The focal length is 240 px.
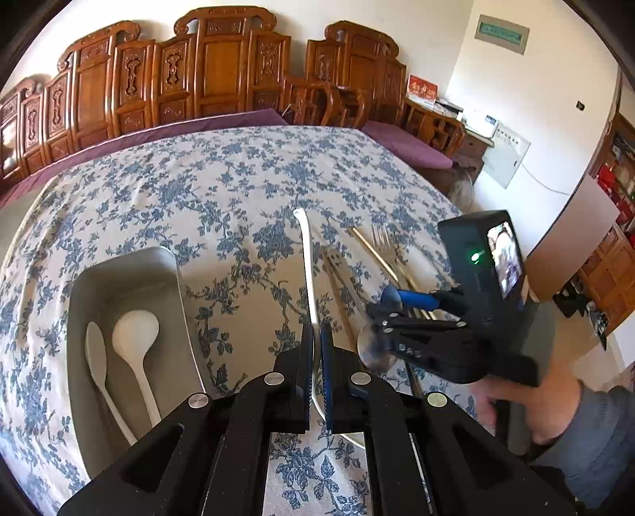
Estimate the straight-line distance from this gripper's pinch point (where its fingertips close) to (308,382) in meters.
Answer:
0.049

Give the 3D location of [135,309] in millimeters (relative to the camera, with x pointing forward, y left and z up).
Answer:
(201, 189, -41)

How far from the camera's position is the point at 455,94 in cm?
134.8

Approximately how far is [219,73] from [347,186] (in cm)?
105.1

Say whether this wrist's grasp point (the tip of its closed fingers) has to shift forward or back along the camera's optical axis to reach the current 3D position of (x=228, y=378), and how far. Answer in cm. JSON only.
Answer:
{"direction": "forward", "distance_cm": 5.6}

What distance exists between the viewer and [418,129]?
49.55 inches

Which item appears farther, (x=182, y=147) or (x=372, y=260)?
(x=182, y=147)

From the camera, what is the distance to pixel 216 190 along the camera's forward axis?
355mm

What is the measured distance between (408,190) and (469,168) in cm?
140.7

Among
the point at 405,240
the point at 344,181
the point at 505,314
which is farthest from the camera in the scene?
the point at 344,181

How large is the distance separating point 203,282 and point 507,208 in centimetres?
190.9

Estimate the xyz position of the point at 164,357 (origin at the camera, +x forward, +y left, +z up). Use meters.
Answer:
(0.181, 0.139, -0.080)

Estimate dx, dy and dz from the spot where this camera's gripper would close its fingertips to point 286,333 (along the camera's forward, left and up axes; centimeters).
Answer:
(9.6, 2.9, -2.6)

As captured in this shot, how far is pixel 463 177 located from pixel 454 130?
1.660ft

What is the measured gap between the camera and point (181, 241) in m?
0.274

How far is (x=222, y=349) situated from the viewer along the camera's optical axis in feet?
0.666

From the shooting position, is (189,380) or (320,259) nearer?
(189,380)

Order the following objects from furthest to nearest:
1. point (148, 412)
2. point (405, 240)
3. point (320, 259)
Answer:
point (405, 240), point (320, 259), point (148, 412)

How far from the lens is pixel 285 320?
0.772 ft

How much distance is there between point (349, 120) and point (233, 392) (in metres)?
0.987

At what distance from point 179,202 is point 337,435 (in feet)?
1.194

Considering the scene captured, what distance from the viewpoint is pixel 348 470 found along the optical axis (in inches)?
5.90

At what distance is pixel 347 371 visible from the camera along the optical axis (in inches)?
3.39

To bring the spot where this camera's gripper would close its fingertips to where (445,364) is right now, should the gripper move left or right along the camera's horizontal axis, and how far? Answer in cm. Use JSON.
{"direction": "right", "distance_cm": 8.7}

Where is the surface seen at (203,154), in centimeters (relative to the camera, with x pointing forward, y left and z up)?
(43.6, 24.0, 24.5)

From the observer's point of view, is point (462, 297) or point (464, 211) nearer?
point (462, 297)

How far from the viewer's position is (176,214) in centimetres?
30.3
